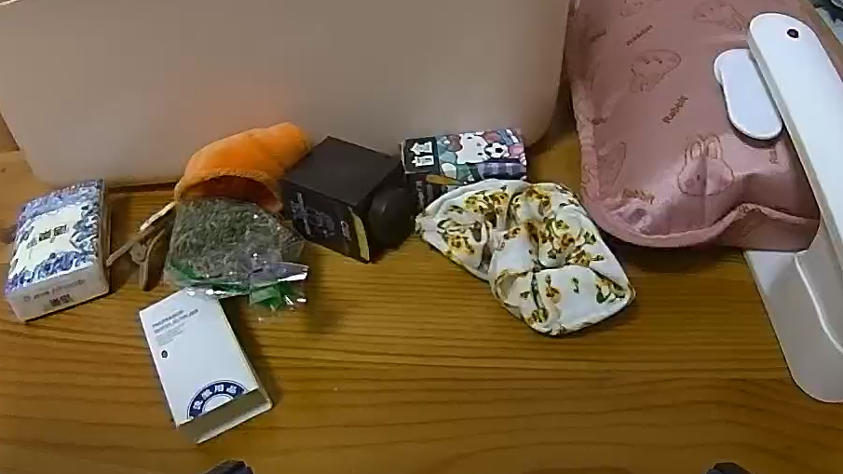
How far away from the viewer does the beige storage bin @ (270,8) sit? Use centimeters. Approximately 24.0 centimeters
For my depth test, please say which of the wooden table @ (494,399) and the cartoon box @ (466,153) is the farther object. The cartoon box
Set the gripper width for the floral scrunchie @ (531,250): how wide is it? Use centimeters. Approximately 5.0 centimeters
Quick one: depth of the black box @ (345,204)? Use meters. Approximately 0.260 meters
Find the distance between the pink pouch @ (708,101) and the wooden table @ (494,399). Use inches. Approximately 5.5 inches
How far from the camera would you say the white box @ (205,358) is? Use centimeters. Approximately 23.1 centimeters
